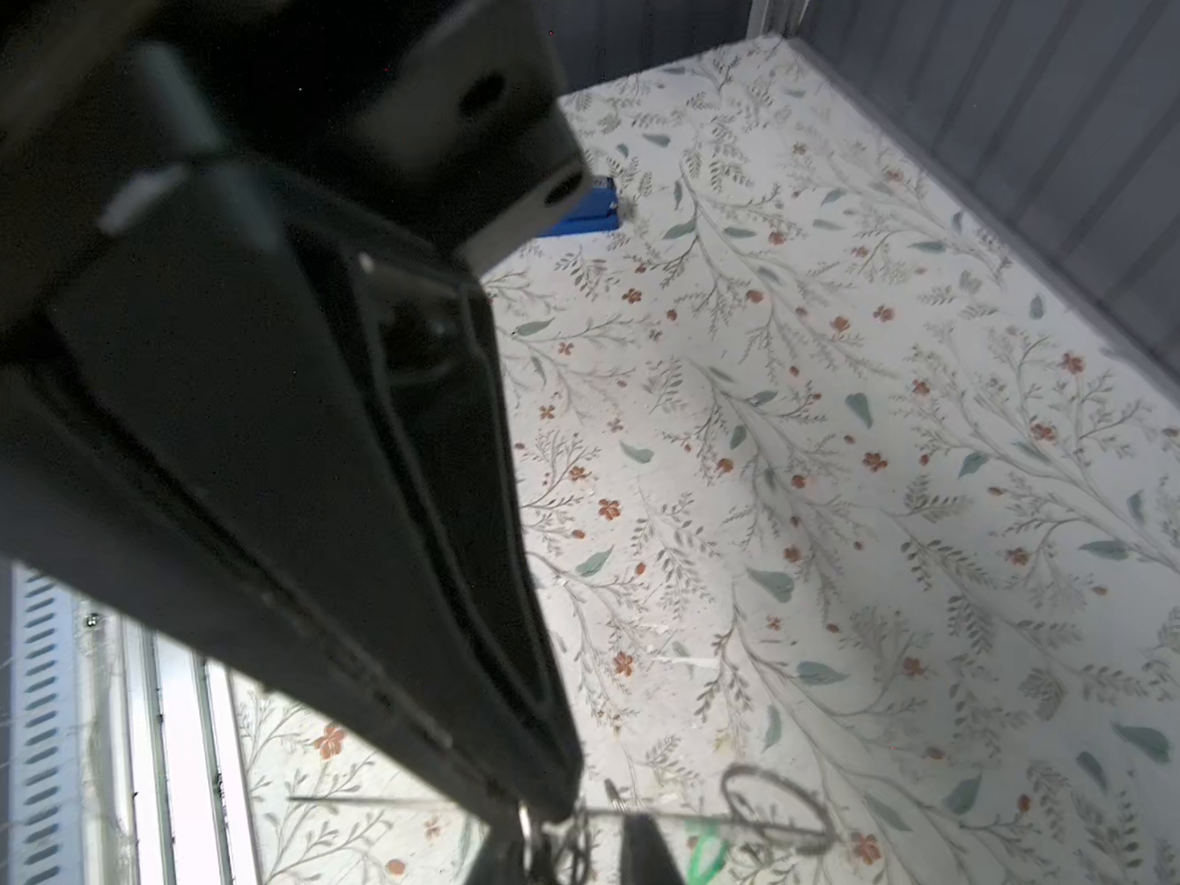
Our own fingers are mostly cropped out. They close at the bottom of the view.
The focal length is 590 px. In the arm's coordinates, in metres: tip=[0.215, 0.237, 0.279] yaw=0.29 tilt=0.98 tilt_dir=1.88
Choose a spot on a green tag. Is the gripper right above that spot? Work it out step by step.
Green tag: at (704, 861)
Spot straight below the gripper: (569, 848)
Error right in the picture ≈ 0.070 m
Error up in the picture ≈ -0.001 m
Picture right, in the arm's axes = (cos(yaw), sin(yaw)) = (cos(0.29), sin(0.29)) = (0.958, 0.286)
Picture up, in the arm's axes = (-sin(yaw), cos(yaw)) = (-0.286, 0.958)
Move = error right × picture right + error up × picture up = 0.070 × (0.958, 0.286) + (-0.001) × (-0.286, 0.958) = (0.067, 0.019) m
Target = tip + move = (0.215, 0.237) + (0.067, 0.019) = (0.282, 0.256) m
Length of the move = √(0.067² + 0.019²) = 0.070 m
Lined up (within 0.02 m)? 0.070 ≥ 0.02, so no
